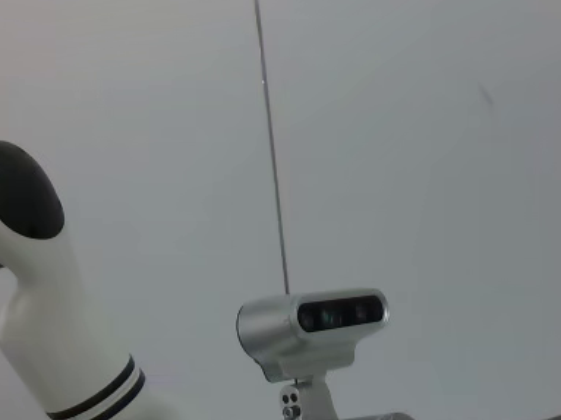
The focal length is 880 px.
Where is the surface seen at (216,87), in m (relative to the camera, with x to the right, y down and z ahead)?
(-0.066, -0.126, 0.927)

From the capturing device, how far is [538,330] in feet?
3.062

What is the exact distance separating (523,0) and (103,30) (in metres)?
0.435

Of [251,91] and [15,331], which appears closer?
[15,331]

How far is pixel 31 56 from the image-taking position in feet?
3.015

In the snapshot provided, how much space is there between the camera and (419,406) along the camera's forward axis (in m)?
0.927

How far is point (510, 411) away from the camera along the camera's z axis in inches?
36.70

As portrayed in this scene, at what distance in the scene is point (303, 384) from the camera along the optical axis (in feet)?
1.778

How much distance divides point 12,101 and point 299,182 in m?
0.295

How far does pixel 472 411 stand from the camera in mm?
930

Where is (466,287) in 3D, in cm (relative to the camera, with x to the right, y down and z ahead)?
(19.8, 8.3, 93.0)

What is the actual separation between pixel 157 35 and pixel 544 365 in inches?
21.01

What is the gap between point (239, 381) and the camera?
920mm

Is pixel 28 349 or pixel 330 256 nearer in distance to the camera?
pixel 28 349

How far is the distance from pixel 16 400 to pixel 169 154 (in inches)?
11.34

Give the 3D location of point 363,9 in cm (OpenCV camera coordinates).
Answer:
(8.7, -20.9, 93.0)

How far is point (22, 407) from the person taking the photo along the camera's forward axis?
2.961 feet

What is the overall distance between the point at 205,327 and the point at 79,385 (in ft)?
1.226

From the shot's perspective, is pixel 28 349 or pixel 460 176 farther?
pixel 460 176

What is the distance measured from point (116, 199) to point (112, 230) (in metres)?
0.032

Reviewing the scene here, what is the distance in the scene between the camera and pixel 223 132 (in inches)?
36.45
